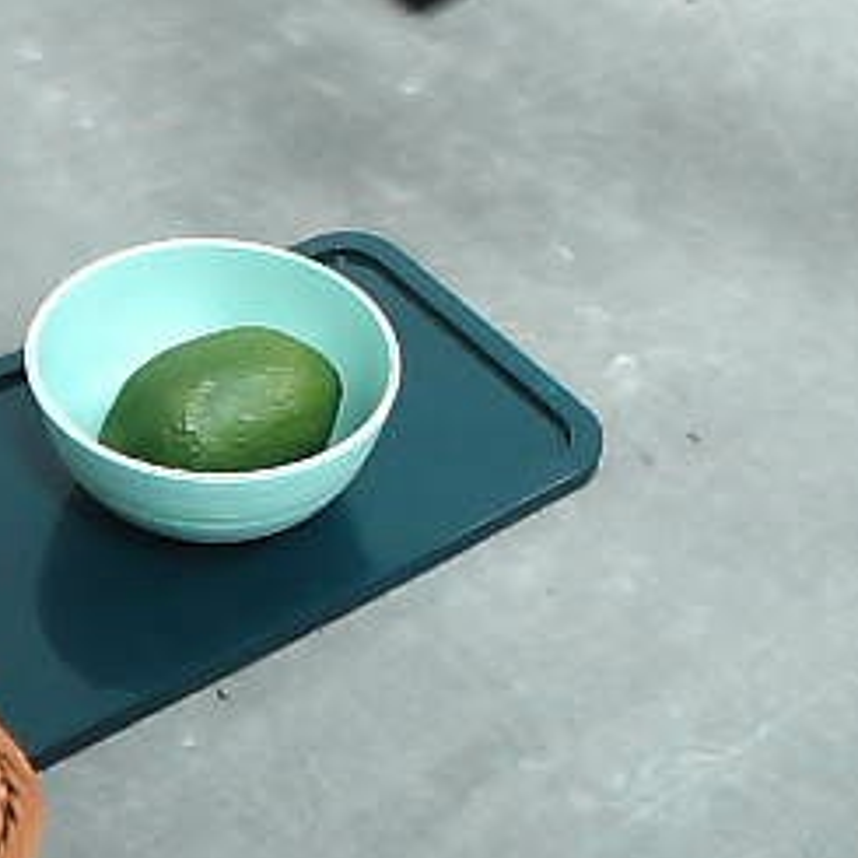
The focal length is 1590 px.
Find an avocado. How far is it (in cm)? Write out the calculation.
Pixel: (225, 397)
Opposite edges: (117, 399), (341, 399)
Span in the image = 341 - 117 = 224 px
True span ≈ 7.3 cm
Distance from the camera = focal length × true span / span in the image = 1590 × 7.3 / 224 = 51.8 cm
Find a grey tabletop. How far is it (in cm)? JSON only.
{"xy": [733, 737], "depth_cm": 49.6}
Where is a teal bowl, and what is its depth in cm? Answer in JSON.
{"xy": [82, 337], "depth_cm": 52.9}
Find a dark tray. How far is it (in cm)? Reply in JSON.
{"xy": [439, 446], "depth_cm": 57.1}
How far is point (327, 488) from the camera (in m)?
0.508
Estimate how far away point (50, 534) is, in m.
0.523
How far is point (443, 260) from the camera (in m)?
0.653
